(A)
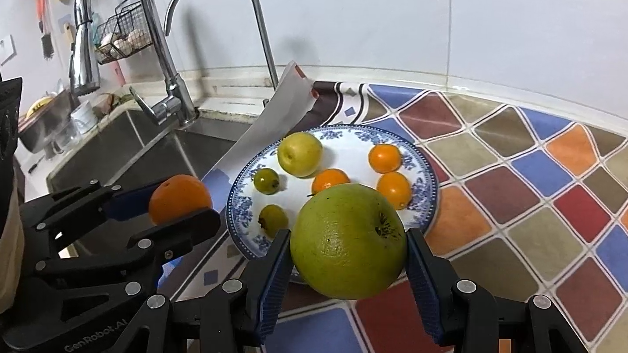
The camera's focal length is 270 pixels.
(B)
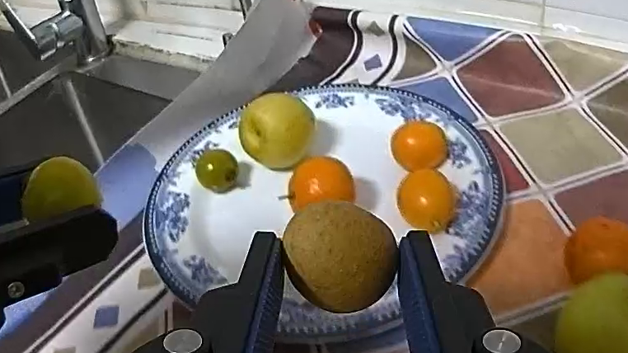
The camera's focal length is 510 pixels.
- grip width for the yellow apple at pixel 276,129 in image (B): 0.05 m.
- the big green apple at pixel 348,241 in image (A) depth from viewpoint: 0.09 m.
